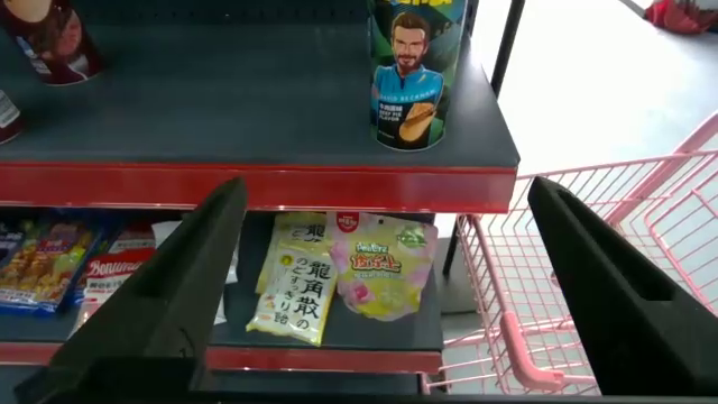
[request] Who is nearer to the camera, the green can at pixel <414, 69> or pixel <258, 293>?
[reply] Weighing the green can at pixel <414, 69> against pixel <258, 293> for camera distance, the nearer is the green can at pixel <414, 69>.
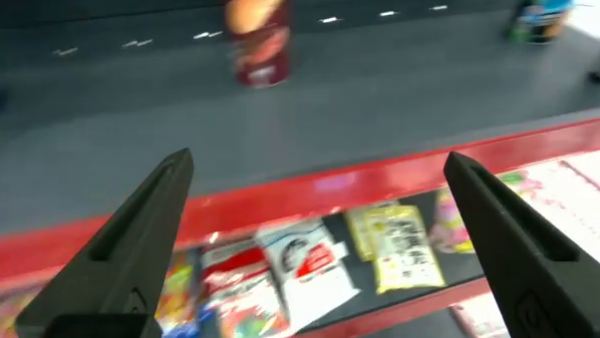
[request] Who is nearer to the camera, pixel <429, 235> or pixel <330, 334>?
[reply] Weighing pixel <429, 235> against pixel <330, 334> for camera distance, the nearer is pixel <330, 334>.
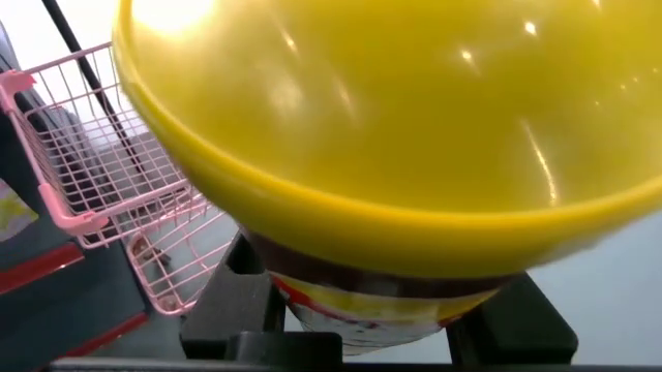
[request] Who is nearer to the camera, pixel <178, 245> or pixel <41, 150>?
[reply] Weighing pixel <178, 245> against pixel <41, 150> for camera distance, the nearer is pixel <41, 150>.
